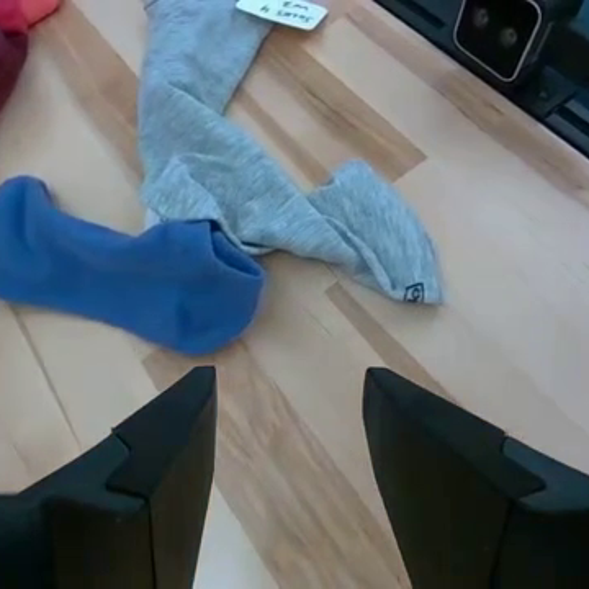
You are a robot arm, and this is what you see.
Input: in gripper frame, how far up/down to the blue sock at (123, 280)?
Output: The up/down offset of the blue sock at (123, 280) from the tool axis, in the end effector's frame, is 2.1 centimetres down.
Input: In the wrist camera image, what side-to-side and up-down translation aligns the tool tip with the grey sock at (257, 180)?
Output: 0.5 centimetres left and 2.1 centimetres up should do it.
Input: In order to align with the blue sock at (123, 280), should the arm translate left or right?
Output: Easy: left.
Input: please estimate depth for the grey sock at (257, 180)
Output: Close to 26.2 centimetres.
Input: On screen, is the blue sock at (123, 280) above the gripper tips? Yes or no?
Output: Yes.
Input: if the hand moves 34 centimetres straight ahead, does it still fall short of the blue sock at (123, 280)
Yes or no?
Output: No.
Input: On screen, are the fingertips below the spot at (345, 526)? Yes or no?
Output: No.
